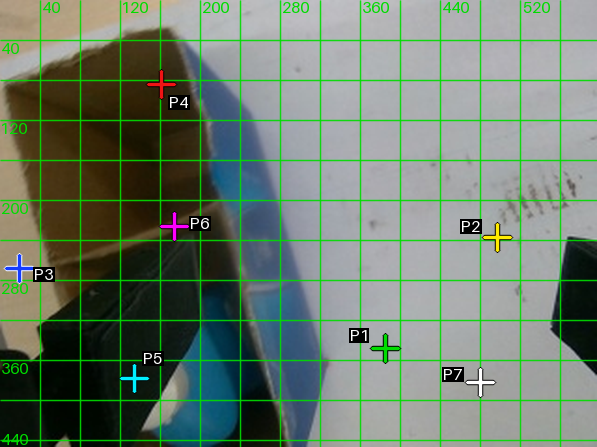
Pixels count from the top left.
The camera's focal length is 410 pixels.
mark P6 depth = 22 cm
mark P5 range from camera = 7 cm
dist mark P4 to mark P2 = 30 cm
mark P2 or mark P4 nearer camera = mark P4
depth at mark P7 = 35 cm
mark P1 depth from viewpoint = 36 cm
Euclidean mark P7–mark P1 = 9 cm
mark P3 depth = 43 cm
